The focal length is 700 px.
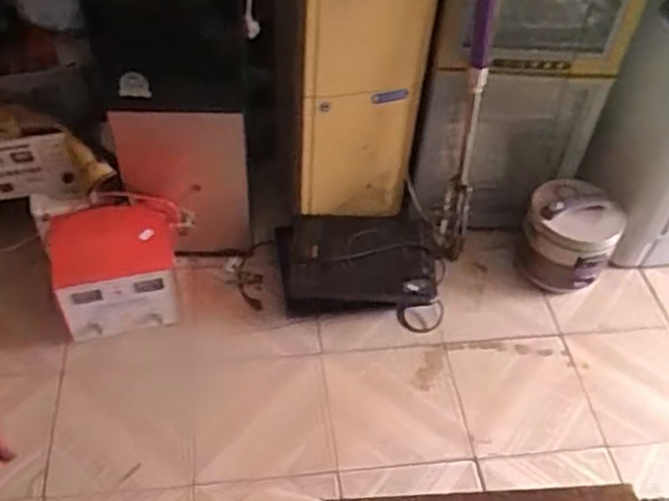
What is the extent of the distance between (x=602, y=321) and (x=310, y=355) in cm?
67.3

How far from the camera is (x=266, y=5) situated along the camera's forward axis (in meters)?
1.37

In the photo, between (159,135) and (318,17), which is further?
(159,135)

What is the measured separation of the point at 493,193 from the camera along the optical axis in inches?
66.10

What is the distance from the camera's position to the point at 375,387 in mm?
1505

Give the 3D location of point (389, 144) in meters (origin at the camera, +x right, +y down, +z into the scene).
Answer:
(0.117, -0.228, 1.510)

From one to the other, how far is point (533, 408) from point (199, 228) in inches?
33.01

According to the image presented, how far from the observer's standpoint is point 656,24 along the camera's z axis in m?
1.37

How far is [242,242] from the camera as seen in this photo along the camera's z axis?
1623 millimetres

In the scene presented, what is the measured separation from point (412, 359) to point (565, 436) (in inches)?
14.01

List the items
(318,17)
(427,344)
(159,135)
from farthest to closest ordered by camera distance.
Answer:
(427,344)
(159,135)
(318,17)

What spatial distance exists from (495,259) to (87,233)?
96.3 cm

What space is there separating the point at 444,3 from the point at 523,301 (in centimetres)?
72.2

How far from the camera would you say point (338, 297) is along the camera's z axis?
1.54m

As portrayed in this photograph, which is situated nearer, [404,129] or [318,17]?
[318,17]

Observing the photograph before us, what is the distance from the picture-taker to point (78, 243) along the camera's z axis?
5.073ft

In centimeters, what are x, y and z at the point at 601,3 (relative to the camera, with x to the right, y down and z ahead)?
(56.7, -52.4, 150.9)

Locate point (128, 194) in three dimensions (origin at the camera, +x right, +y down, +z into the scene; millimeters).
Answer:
(-438, -117, 1473)

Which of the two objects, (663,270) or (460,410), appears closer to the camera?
(460,410)

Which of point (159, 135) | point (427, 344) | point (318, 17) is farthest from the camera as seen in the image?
point (427, 344)

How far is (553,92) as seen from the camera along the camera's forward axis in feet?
4.88

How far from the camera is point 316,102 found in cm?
138.0

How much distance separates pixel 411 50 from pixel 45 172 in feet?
2.63
